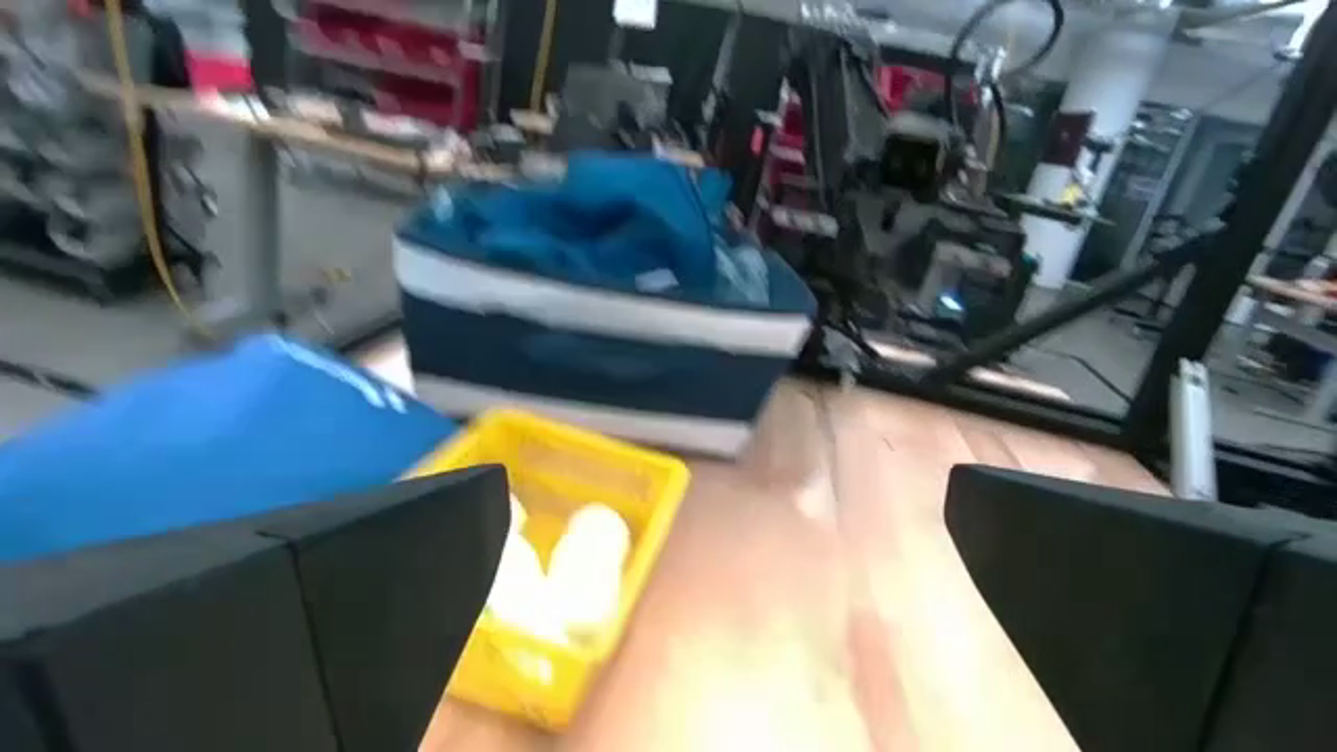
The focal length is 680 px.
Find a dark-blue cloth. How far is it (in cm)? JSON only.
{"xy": [600, 228], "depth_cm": 46.0}
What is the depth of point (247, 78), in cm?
231.2
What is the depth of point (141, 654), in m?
0.05
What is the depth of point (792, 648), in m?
0.34
